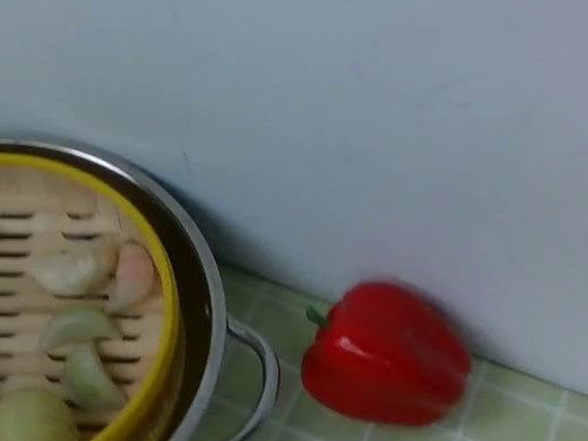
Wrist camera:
What is the depth value of the spot at pixel [19, 158]? In inches, please. Leave out the unit.
22.3
need distance the spot at pixel [19, 158] to the spot at pixel [197, 240]
In inches, please. Leave out the unit.
4.3
ok so the spot at pixel [197, 240] and the spot at pixel [128, 434], which one is further away from the camera in this shot
spot at pixel [197, 240]
